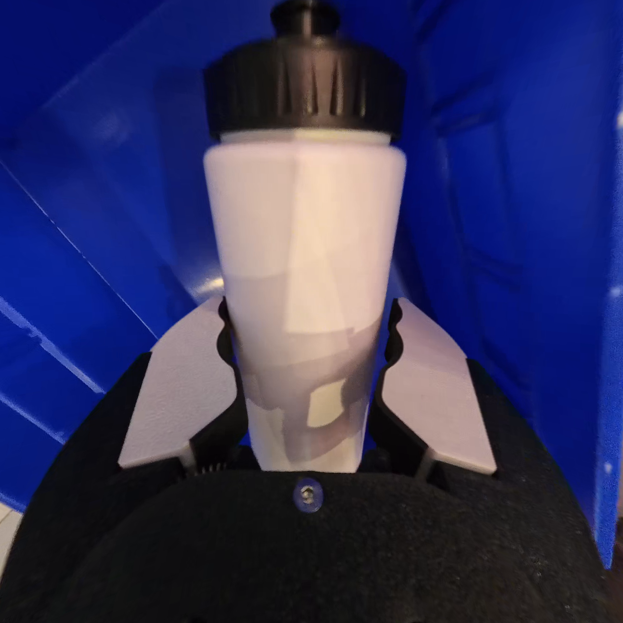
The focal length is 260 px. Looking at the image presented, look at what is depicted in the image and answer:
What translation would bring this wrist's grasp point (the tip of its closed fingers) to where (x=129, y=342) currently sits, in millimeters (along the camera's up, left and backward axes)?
(-28, 116, -23)

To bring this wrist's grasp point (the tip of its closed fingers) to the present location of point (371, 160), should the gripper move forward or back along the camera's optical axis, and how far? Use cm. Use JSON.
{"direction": "back", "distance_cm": 7.4}

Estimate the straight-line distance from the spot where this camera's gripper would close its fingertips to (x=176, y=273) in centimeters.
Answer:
8.7

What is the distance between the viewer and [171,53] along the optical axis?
11.4 cm

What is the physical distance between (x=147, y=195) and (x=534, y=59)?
16.2cm

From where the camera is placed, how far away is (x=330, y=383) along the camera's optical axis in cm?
10.7

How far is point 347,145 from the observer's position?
6.7 cm

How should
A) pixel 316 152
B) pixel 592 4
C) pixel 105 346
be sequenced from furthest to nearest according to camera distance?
pixel 105 346, pixel 316 152, pixel 592 4

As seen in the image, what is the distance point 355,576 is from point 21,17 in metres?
0.184

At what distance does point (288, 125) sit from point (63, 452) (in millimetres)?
93

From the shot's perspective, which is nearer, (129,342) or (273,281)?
(273,281)

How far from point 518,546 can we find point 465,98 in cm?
9.9

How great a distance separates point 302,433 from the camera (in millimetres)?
121

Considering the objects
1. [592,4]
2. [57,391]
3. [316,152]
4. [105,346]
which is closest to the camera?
[592,4]

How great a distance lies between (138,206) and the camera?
0.476ft

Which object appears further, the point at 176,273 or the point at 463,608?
the point at 176,273

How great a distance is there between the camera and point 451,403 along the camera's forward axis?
7.3 centimetres

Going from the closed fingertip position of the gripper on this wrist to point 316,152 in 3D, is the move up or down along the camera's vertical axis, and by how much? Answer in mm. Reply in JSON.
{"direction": "up", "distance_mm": 32}

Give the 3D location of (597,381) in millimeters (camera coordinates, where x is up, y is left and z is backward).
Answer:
(-18, -72, -65)

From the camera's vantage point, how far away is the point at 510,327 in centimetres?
9.2

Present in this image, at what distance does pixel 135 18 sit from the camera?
107mm

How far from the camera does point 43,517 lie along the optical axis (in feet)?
0.160

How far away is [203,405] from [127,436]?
1.8 cm

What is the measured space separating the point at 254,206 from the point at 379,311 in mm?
61

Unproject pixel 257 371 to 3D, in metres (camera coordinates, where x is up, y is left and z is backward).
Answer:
(-0.025, 0.022, -0.108)

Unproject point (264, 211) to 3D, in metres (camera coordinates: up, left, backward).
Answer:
(0.028, 0.013, -0.074)
